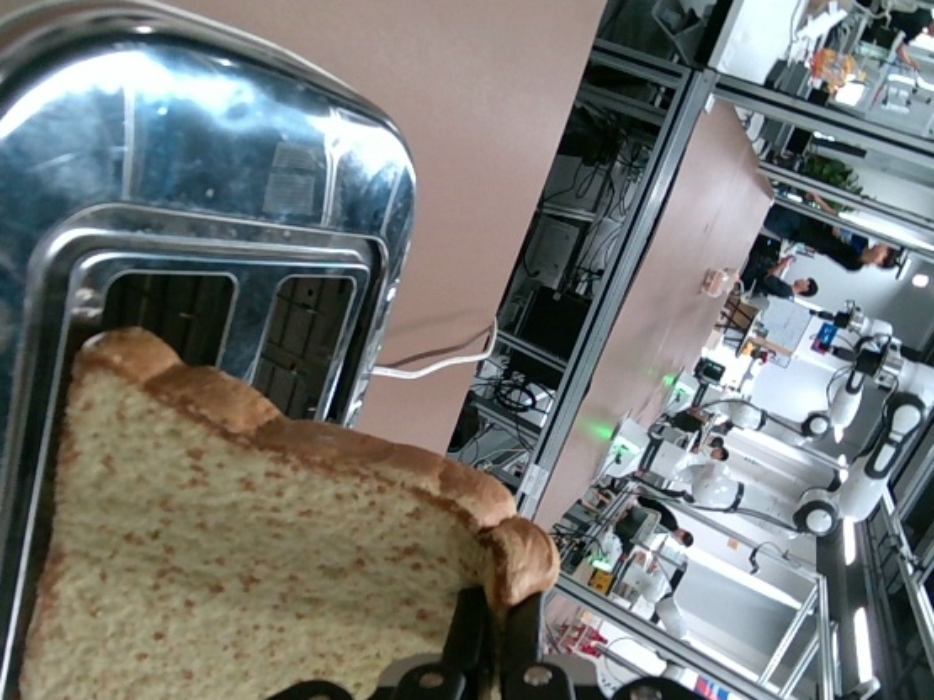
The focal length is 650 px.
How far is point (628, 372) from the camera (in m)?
1.89
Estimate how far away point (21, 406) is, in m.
0.14
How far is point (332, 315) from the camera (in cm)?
22.6
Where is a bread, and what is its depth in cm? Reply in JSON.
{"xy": [254, 569], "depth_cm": 14.6}
